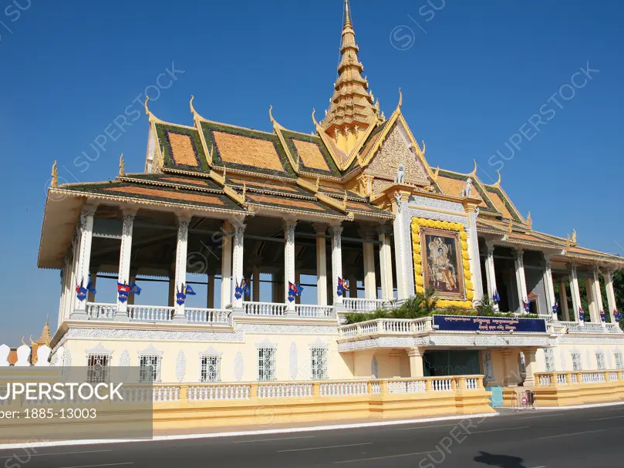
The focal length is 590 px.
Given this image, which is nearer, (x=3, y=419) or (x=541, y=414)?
(x=3, y=419)

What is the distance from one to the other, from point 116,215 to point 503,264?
2220 cm

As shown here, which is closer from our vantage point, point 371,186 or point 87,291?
point 87,291

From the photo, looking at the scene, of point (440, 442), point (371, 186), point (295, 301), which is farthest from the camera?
point (371, 186)

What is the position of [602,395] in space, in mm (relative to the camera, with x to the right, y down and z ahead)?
(11011, 6100, 22064)

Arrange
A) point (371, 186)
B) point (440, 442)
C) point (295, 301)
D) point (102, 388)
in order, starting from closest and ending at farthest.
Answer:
1. point (440, 442)
2. point (102, 388)
3. point (295, 301)
4. point (371, 186)

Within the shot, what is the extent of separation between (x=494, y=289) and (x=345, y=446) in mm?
19261

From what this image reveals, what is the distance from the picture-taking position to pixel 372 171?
101 feet

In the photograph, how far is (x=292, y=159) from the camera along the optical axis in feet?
100

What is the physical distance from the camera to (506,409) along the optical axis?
20743 millimetres

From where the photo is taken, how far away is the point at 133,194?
2097cm

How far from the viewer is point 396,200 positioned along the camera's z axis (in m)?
26.2

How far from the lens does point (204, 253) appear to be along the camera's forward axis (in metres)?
30.0

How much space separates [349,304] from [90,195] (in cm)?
1101

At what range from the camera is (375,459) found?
374 inches

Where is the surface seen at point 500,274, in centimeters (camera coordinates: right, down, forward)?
(1123, 243, 3476)

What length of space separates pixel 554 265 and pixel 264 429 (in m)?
25.0

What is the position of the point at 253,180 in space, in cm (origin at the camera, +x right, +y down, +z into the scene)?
(-286, -265, 2866)

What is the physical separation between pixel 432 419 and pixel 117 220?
13.3m

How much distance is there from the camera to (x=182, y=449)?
11.4m

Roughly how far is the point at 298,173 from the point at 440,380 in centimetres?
1435

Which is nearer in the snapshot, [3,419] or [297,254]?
[3,419]

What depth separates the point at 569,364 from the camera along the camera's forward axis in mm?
29772
